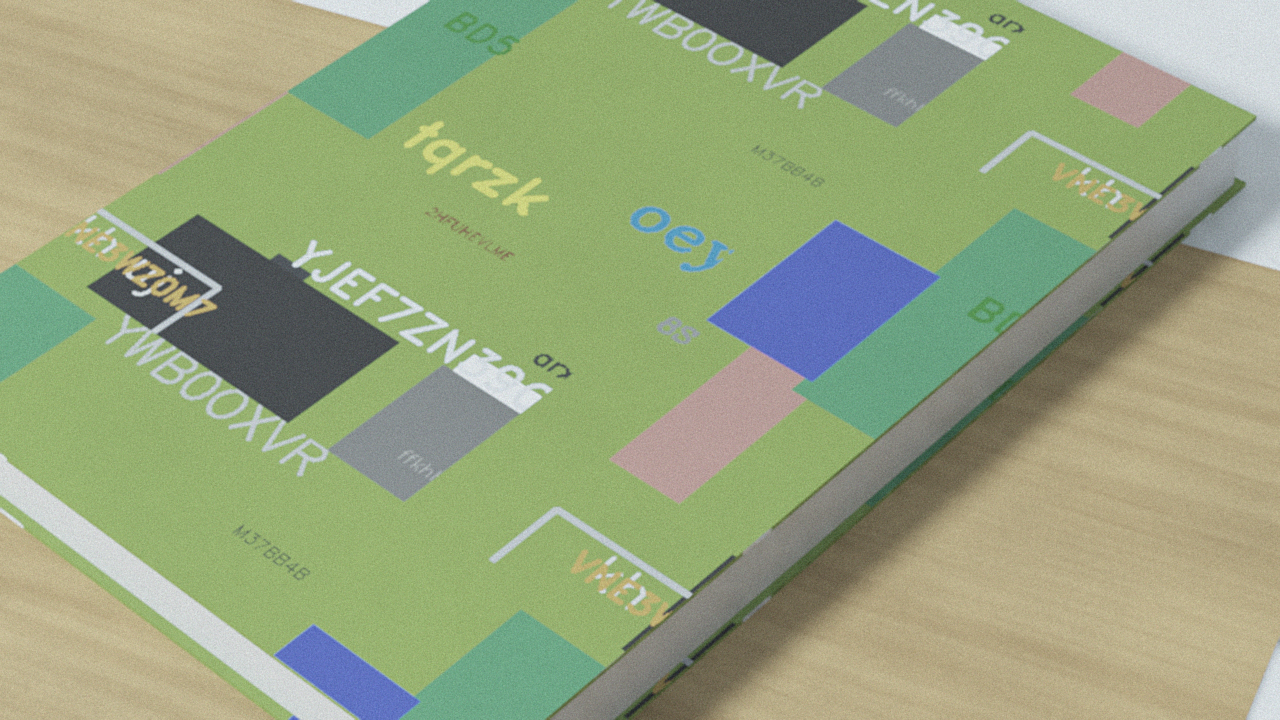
> How far into the scene is the point at (x=735, y=468), counting from the camera? (Unit: metres)
0.454 m
> How far into the scene is the point at (x=1061, y=538), counting from the camera? (Unit: metres)
0.464 m
> How far into the scene is the point at (x=450, y=20), counting from the camera? (Unit: metres)
0.542 m
> How far into the scene is the point at (x=1114, y=337), counting from the camera? (Unit: metres)
0.498 m
> How far into the scene is the point at (x=520, y=398), counting from the camera? (Unit: metres)
0.466 m
> How far into the scene is the point at (x=657, y=416), counting from the camera? (Unit: metres)
0.463 m
> Distance of the point at (x=734, y=337) from the lens? (Unit: metres)
0.476 m
> What's the 3D distance the point at (x=657, y=416) to the point at (x=735, y=468)? (Unit: metres)
0.017 m
